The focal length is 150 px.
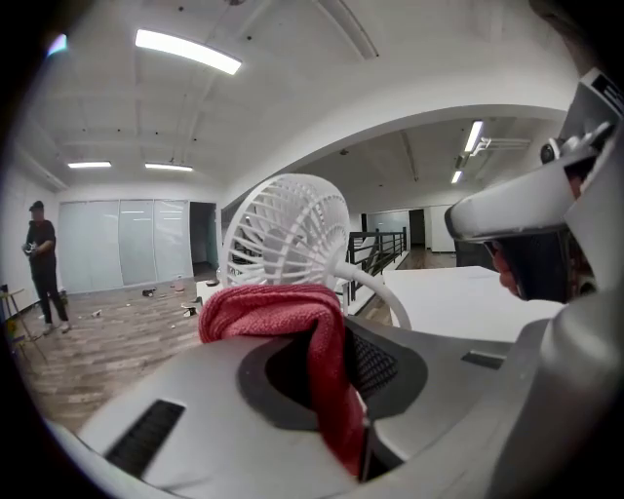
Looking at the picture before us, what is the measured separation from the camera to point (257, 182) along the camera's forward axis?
268.2cm

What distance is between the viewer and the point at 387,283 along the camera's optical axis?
604mm

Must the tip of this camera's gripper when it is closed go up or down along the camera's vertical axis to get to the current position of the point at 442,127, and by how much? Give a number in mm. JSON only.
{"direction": "up", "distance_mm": 2686}

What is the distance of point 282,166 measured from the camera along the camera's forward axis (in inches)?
86.39

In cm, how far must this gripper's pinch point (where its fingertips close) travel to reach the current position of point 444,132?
449.2

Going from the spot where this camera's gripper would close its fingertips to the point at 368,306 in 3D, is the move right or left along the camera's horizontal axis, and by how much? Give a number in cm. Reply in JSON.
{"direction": "right", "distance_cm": 55.2}

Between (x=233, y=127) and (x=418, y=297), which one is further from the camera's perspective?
(x=233, y=127)

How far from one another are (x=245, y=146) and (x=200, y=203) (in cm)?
229.8

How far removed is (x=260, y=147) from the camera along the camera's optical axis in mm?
2589

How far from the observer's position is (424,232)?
5.110 metres

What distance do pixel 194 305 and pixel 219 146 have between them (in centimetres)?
442.7

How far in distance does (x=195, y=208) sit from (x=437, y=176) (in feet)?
28.589

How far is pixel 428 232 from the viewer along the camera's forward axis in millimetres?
5026

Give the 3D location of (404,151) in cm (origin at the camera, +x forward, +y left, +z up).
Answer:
(352.1, -226.2, 262.5)

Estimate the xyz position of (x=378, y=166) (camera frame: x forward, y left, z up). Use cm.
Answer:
(442.4, -178.3, 256.1)

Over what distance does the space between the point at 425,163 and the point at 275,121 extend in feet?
15.025

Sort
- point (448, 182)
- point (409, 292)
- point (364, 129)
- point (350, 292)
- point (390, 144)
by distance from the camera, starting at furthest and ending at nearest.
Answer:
point (448, 182) → point (390, 144) → point (350, 292) → point (364, 129) → point (409, 292)

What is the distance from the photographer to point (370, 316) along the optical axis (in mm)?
1579

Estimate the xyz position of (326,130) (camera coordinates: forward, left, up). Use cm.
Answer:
(164.5, -0.9, 147.8)

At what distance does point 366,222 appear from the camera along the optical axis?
6.072 metres

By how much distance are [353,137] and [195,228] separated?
215.47 inches

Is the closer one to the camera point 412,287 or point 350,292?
point 412,287

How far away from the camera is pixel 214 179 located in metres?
3.683

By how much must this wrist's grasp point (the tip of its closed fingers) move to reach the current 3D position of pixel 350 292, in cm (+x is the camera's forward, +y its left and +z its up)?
(169.7, -31.6, -59.3)

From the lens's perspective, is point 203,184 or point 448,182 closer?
point 203,184

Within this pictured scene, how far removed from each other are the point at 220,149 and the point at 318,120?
317.4cm

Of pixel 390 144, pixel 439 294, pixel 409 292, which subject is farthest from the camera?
pixel 390 144
